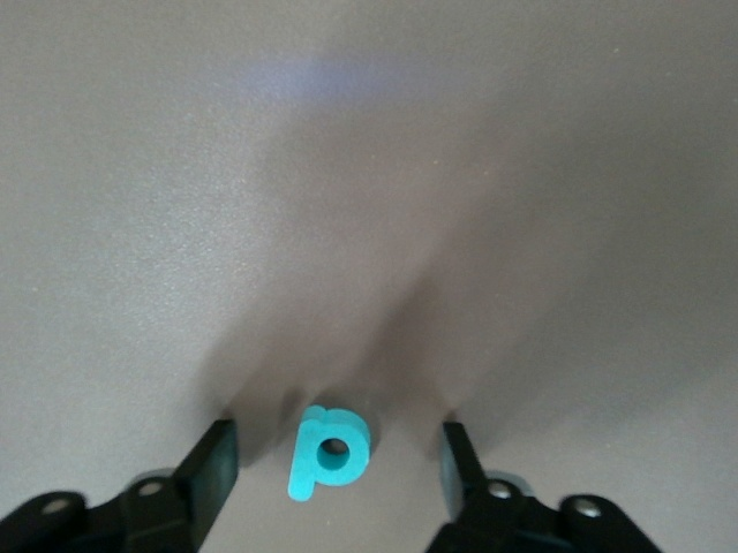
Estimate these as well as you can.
**Distance from camera: which is greater, point [40, 192] or point [702, 487]?
A) point [702, 487] B) point [40, 192]**
A

**Does point [88, 211] lie beyond 0.27 metres of the camera?
A) No B) Yes**
A

**Is the camera closer to point [424, 104] than to point [679, 517]?
A) No B) Yes**
B

**what depth is point [644, 60] at
A) 0.059 metres B) 0.124 metres**
B

**Camera-to-point [468, 416] range?
A) 0.226 metres B) 0.100 metres C) 0.150 metres**
C

